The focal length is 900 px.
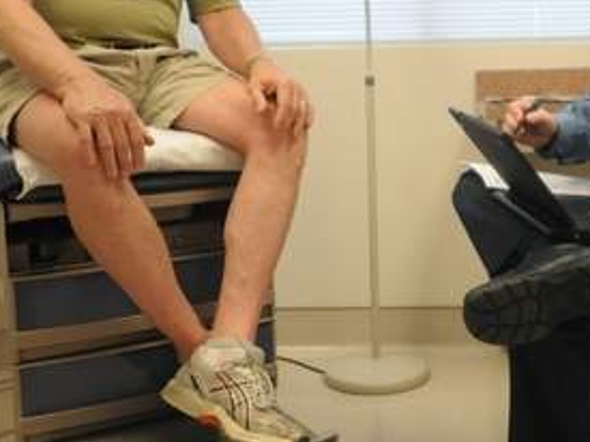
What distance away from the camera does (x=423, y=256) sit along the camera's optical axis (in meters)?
2.67

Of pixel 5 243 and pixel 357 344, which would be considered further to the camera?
pixel 357 344

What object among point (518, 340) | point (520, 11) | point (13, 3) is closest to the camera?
point (518, 340)

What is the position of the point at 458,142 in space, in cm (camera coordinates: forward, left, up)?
(262, -48, 23)

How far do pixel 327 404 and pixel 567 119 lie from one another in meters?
0.94

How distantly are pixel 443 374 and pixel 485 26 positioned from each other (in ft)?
3.41

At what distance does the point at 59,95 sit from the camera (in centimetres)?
140

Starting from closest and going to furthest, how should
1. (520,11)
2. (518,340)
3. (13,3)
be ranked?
1. (518,340)
2. (13,3)
3. (520,11)

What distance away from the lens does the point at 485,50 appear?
101 inches

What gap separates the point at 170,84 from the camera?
165cm

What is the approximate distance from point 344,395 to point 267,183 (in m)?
0.95

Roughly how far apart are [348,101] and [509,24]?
544 millimetres

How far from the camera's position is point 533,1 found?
2628mm

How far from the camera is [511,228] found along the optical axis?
1.50 m

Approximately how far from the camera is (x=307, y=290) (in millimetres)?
2733

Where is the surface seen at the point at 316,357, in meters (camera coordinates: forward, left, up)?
(2.63, -0.07, -0.39)

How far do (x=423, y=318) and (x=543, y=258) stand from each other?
1.40 metres

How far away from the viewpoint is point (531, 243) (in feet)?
4.80

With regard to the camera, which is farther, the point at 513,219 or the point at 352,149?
the point at 352,149

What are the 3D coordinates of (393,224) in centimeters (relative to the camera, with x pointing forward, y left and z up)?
(267, -29, -1)

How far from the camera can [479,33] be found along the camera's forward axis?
8.70ft

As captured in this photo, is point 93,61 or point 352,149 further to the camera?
point 352,149

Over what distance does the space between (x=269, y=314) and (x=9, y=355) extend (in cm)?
41
